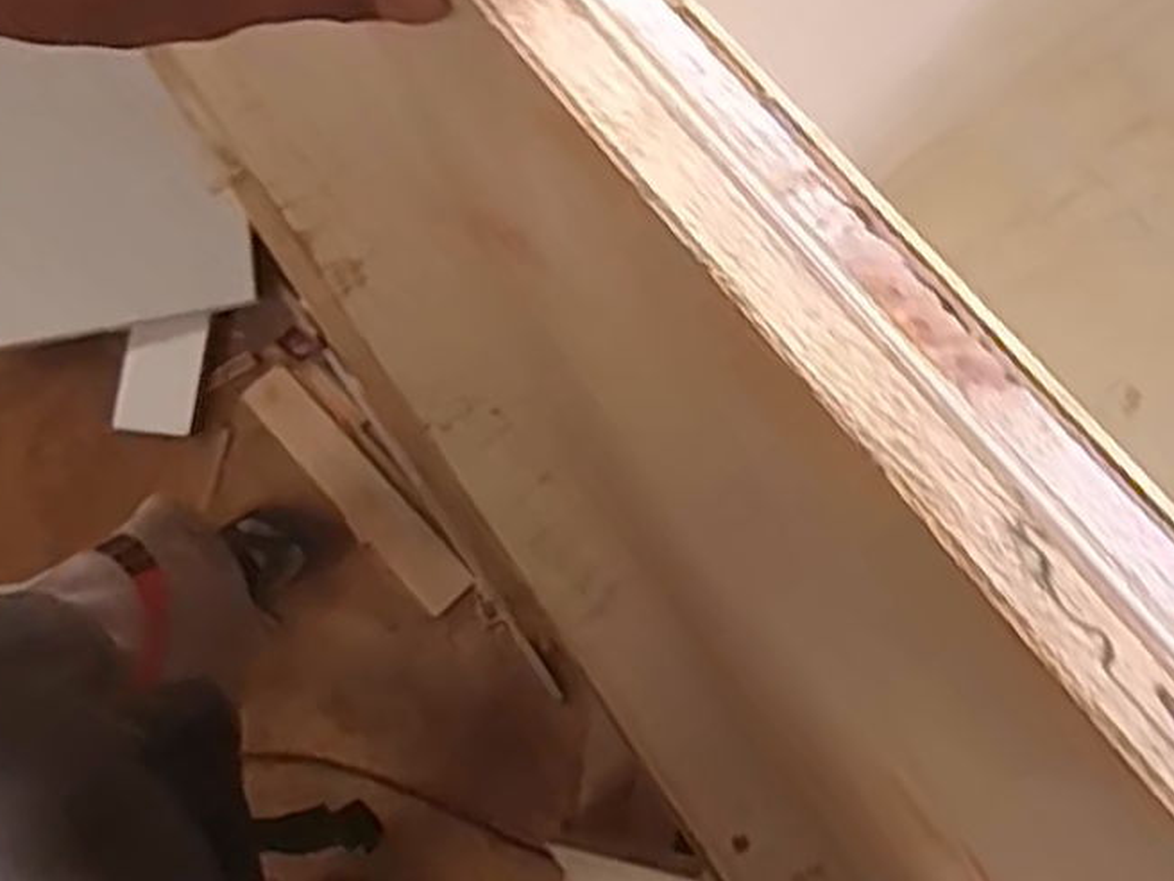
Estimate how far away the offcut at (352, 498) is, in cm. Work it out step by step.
Edge pixels: (256, 379), (457, 601)
Actual span: about 35.1 cm
Apparent span = sqrt((457 - 256)^2 + (601 - 379)^2) = 299 px
Focal length: about 1190 px
Distance = focal length * actual span / apparent span = 1190 * 35.1 / 299 = 139.7 cm
